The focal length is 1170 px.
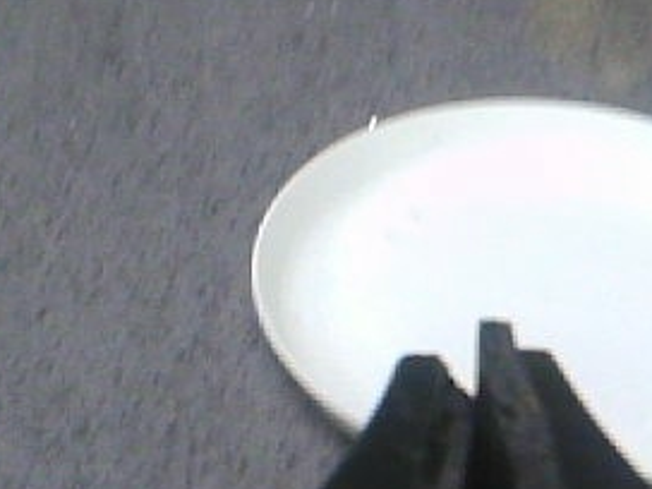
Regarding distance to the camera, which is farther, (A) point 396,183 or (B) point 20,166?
(B) point 20,166

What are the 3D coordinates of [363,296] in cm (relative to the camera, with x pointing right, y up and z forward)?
(1.2, -1.7, 38.8)

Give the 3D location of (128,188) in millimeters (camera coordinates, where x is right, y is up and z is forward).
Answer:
(-72, 21, 443)

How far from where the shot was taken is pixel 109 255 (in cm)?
41.2

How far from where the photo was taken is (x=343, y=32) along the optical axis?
53.2 centimetres

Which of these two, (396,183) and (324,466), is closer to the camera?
(324,466)

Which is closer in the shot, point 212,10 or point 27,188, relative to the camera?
point 27,188

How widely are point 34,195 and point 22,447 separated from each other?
4.79 inches

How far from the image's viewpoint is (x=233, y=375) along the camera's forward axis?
364 mm

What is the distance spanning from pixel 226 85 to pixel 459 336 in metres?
0.182

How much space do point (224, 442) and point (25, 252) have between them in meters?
0.115

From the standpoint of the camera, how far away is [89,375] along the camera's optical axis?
368mm

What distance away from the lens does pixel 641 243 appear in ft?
1.316

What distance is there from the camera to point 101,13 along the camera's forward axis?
554 millimetres

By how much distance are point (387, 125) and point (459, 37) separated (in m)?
0.112

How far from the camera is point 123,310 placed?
1.278ft

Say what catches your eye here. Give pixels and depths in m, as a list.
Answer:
- round white plate (554, 274): 0.390 m

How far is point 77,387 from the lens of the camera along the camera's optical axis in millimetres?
363
